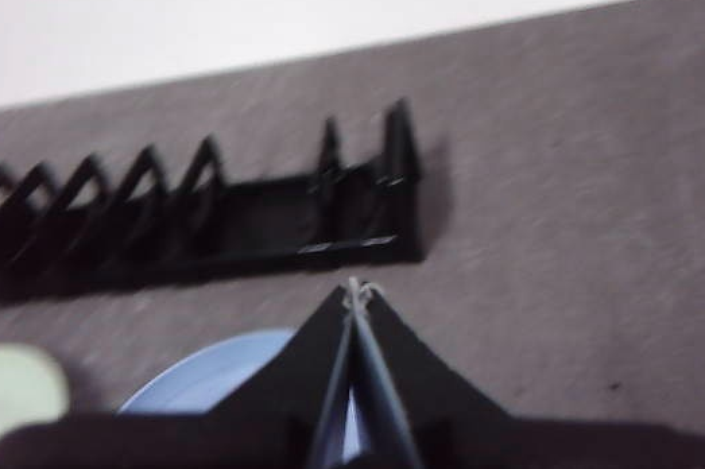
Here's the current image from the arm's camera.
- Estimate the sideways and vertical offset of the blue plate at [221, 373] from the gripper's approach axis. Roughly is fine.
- Left: 90 mm, then down: 190 mm
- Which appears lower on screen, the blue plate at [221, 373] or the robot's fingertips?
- The blue plate at [221, 373]
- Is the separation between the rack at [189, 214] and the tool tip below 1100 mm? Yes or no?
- Yes
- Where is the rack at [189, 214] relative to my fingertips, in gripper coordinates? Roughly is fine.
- Left: 153 mm, then down: 153 mm, then forward: 385 mm
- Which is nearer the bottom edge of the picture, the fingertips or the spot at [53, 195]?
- The fingertips
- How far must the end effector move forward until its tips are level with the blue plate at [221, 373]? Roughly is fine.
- Roughly 213 mm
